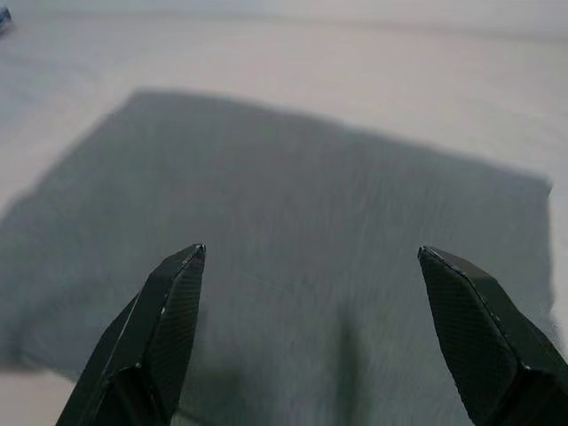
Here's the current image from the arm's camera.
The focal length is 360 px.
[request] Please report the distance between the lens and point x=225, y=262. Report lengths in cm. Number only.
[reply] 18.9
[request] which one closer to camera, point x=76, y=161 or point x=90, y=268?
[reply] point x=90, y=268
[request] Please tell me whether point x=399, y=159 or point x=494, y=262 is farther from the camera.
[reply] point x=399, y=159
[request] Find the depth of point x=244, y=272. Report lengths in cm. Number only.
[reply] 18.5
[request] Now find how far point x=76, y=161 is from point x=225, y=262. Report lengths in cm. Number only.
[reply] 15.0
